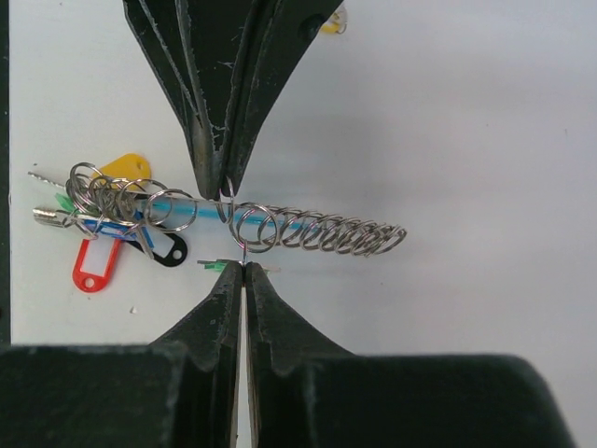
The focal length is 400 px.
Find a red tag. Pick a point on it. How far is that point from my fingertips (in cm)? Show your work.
Where the fingertips would meet: at (242, 270), depth ~ 14.9 cm
Red tag: at (91, 280), depth ~ 25.2 cm
Forward = object depth - fingertip depth = 25.2 - 14.9 = 10.3 cm
Right of the fingertips ~ -9.6 cm
Down from the fingertips ~ 1.8 cm
Total distance = sqrt(forward**2 + right**2 + down**2) = sqrt(10.3**2 + (-9.6)**2 + 1.8**2) = 14.2 cm
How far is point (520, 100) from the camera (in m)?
0.409
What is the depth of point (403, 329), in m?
0.318
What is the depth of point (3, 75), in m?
0.259
